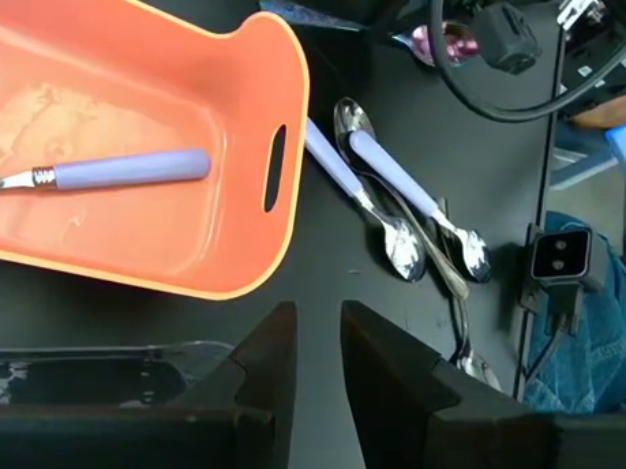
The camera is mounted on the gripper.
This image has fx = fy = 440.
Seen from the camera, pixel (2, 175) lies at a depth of 20 cm.
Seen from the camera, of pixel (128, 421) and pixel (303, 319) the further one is pixel (303, 319).
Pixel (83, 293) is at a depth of 21 cm.
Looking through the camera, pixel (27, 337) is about 20 cm away.
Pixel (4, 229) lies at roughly 20 cm from the camera.
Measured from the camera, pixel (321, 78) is 33 cm away.
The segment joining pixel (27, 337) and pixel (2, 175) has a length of 8 cm.
